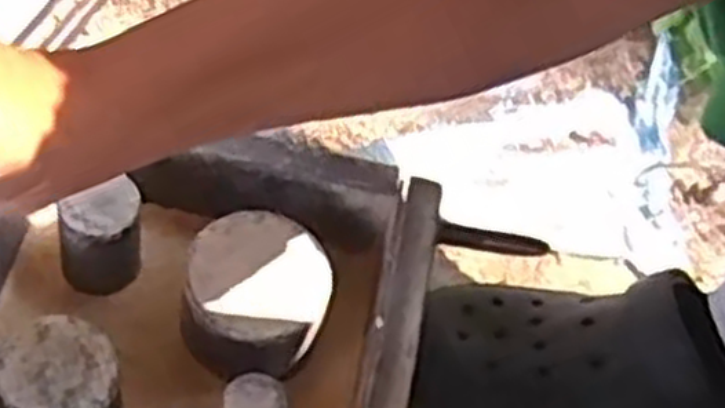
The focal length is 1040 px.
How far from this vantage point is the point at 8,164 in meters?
0.290

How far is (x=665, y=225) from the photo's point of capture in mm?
722

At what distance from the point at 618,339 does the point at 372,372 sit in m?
0.150

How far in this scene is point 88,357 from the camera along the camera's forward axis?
0.476 meters

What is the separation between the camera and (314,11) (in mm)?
339

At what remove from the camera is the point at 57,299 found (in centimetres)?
55.9

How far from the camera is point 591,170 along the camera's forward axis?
2.415 feet

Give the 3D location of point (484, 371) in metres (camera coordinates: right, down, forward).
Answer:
(0.063, 0.088, 0.559)

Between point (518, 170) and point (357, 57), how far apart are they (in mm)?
390

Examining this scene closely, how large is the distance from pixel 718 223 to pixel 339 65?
1.525 ft

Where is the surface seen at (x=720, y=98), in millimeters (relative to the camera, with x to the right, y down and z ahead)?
(168, -50, 526)

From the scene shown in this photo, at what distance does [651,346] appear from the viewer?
1.868ft

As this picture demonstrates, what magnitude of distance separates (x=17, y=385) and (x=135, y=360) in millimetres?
102

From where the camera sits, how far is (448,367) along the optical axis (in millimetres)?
555

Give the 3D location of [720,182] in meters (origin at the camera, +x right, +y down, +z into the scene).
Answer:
(0.241, -0.014, 0.753)

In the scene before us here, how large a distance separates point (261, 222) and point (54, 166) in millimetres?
224

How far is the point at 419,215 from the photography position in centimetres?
55.0
